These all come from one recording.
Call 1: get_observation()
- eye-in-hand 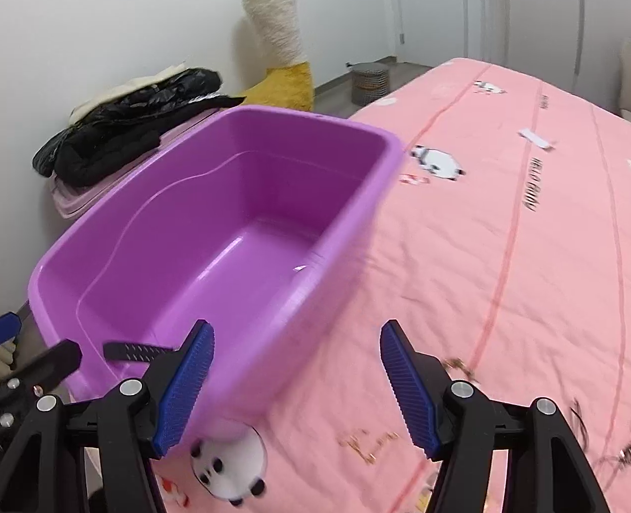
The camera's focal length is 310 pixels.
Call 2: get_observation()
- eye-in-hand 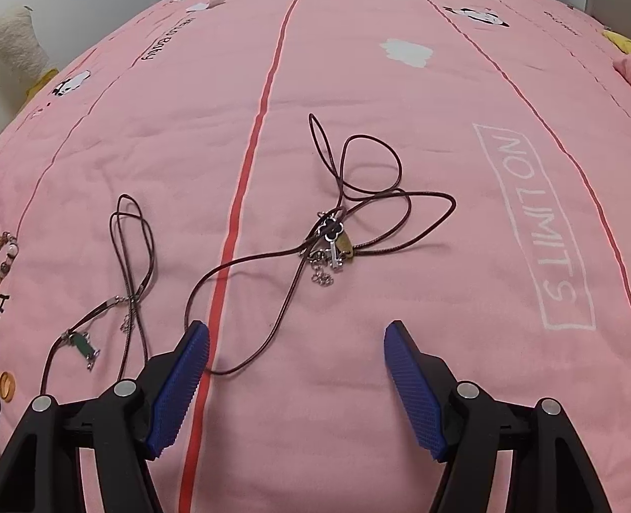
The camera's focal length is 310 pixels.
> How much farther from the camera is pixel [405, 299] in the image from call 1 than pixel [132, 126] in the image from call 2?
139 mm
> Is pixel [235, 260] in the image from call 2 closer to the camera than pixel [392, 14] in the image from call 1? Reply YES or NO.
YES
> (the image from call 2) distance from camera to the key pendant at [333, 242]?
148 mm
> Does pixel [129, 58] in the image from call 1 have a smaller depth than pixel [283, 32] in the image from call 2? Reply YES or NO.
NO
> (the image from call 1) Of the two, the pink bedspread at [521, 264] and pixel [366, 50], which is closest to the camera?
The pink bedspread at [521, 264]
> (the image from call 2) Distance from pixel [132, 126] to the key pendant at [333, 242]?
236 mm
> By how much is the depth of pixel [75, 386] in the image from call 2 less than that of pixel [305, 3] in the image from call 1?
1418 mm
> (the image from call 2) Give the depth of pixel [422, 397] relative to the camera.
79 mm
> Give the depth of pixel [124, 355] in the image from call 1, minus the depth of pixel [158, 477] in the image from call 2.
136 mm
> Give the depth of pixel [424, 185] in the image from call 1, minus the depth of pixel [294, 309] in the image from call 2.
371 mm
